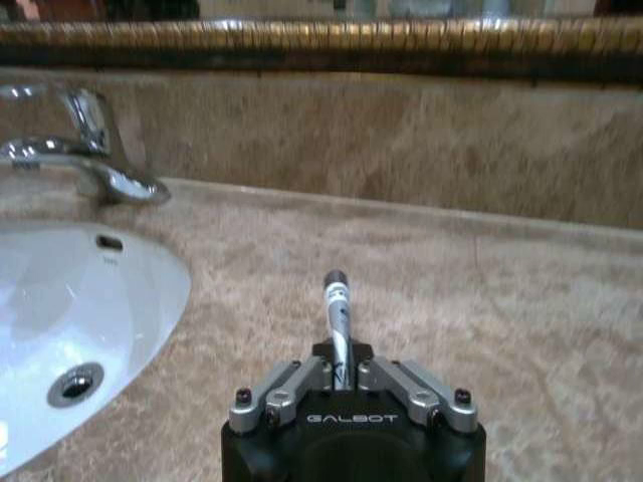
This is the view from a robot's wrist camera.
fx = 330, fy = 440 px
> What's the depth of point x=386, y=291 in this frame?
313 millimetres
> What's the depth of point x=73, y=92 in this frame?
406 millimetres
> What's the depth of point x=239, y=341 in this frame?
262 millimetres
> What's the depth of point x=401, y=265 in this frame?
349 millimetres
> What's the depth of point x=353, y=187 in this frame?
467 millimetres
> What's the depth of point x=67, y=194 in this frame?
496 millimetres
